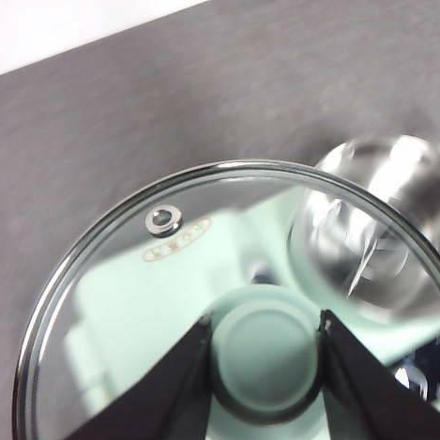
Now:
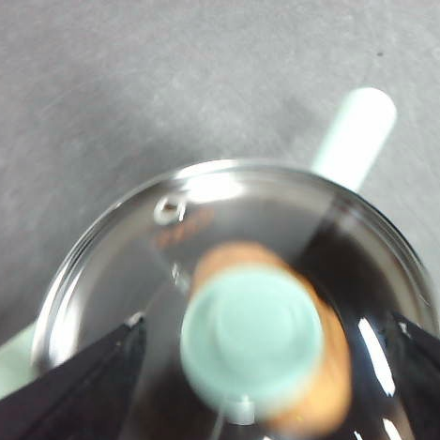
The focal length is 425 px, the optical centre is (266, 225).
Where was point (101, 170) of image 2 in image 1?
[285, 131]
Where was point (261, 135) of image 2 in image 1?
[392, 128]
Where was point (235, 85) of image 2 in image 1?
[379, 92]
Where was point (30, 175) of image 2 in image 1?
[242, 125]
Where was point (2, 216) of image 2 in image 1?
[223, 146]
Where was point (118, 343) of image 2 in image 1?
on the gripper
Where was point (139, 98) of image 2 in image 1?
[315, 89]
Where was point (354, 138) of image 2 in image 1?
out of view
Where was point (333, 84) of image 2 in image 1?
out of view
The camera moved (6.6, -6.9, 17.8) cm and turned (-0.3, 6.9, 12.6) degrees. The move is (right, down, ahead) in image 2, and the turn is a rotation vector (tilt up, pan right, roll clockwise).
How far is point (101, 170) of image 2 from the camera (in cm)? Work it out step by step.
Match in image 1: (285, 131)
Lens distortion: small
Without the rotation = (285, 131) rotated by (0.3, -6.9, -12.6) degrees = (213, 132)
Parallax in x = 213 - 101 = 112 px
Pixels from centre = 213 - 266 = -53 px
Depth = (focal length * move right - pixels from centre * move ahead) / parallax = (425 * 6.6 - (-53) * 17.8) / 112 = (2805 - (-943.4)) / 112 = 3748.4 / 112 = 33.5 cm
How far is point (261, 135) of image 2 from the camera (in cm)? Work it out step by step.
Match in image 1: (392, 128)
Lens distortion: small
Without the rotation = (392, 128) rotated by (0.3, -6.9, -12.6) degrees = (315, 109)
Parallax in x = 315 - 261 = 54 px
Pixels from centre = 315 - 266 = 49 px
Depth = (focal length * move right - pixels from centre * move ahead) / parallax = (425 * 6.6 - 49 * 17.8) / 54 = (2805 - 872.2) / 54 = 1932.8 / 54 = 35.8 cm
